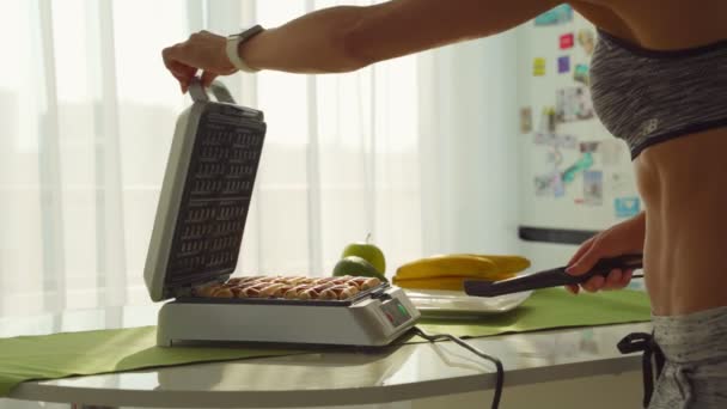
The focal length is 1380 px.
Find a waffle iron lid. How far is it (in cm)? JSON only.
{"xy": [205, 194], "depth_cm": 201.1}
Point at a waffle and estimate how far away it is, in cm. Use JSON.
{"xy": [289, 286], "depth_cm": 201.8}
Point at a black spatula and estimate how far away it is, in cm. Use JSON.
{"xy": [550, 276], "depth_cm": 194.4}
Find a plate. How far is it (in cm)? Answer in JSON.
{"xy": [462, 303], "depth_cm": 218.0}
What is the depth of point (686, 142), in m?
1.666
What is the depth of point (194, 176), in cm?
196.2
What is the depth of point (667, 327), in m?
1.725
